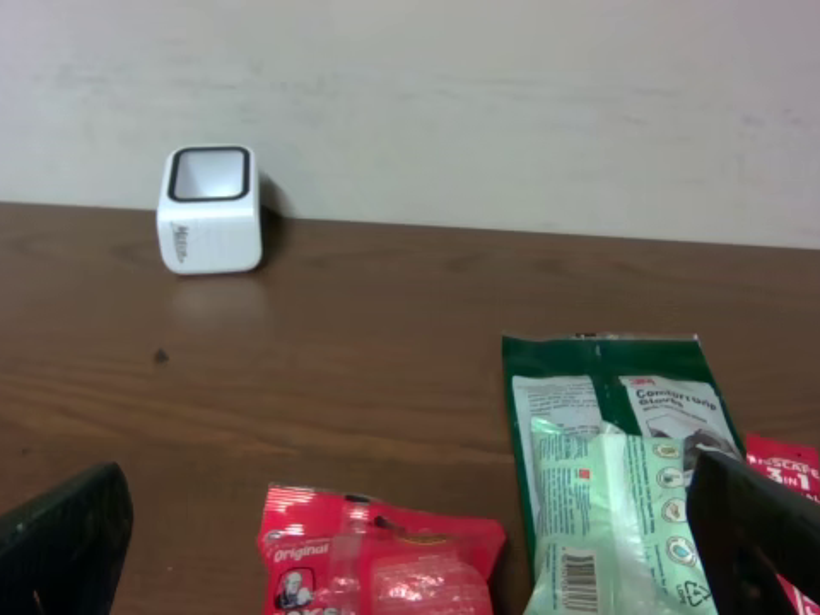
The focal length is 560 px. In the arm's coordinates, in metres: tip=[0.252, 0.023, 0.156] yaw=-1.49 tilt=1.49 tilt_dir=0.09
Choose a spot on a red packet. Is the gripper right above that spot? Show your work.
Red packet: pixel (786, 462)
Where the gripper would land: below the image
Gap right in the image: about 0.193 m
Gap up in the image: about 0.138 m
Image right, in the arm's axes = (cos(yaw), sin(yaw)) = (cos(-1.49), sin(-1.49)) = (0.081, -0.997)
Image up, in the arm's axes = (-sin(yaw), cos(yaw)) = (0.997, 0.081)
Move = gap right * image right + gap up * image up = 0.193 * (0.081, -0.997) + 0.138 * (0.997, 0.081) = (0.153, -0.181) m
Target = tip + move = (0.252, 0.023) + (0.153, -0.181) = (0.405, -0.158) m
Length of the move = sqrt(0.153^2 + (-0.181)^2) = 0.237 m
Lined up (within 0.02 m)? 0.237 >= 0.02, so no
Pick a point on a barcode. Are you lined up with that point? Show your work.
Barcode: pixel (578, 564)
Where the gripper would land: below the image
Gap right in the image: about 0.076 m
Gap up in the image: about 0.087 m
Image right, in the arm's axes = (cos(yaw), sin(yaw)) = (cos(-1.49), sin(-1.49)) = (0.081, -0.997)
Image up, in the arm's axes = (-sin(yaw), cos(yaw)) = (0.997, 0.081)
Move = gap right * image right + gap up * image up = 0.076 * (0.081, -0.997) + 0.087 * (0.997, 0.081) = (0.093, -0.069) m
Target = tip + move = (0.252, 0.023) + (0.093, -0.069) = (0.345, -0.046) m
Length of the move = sqrt(0.093^2 + (-0.069)^2) = 0.116 m
Lined up (within 0.02 m)? 0.116 >= 0.02, so no
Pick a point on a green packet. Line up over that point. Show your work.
Green packet: pixel (631, 383)
Where the gripper would land: below the image
Gap right in the image: about 0.147 m
Gap up in the image: about 0.222 m
Image right, in the arm's axes = (cos(yaw), sin(yaw)) = (cos(-1.49), sin(-1.49)) = (0.081, -0.997)
Image up, in the arm's axes = (-sin(yaw), cos(yaw)) = (0.997, 0.081)
Move = gap right * image right + gap up * image up = 0.147 * (0.081, -0.997) + 0.222 * (0.997, 0.081) = (0.233, -0.129) m
Target = tip + move = (0.252, 0.023) + (0.233, -0.129) = (0.485, -0.106) m
Length of the move = sqrt(0.233^2 + (-0.129)^2) = 0.266 m
Lined up to begin with (within 0.02 m)? 0.266 >= 0.02, so no
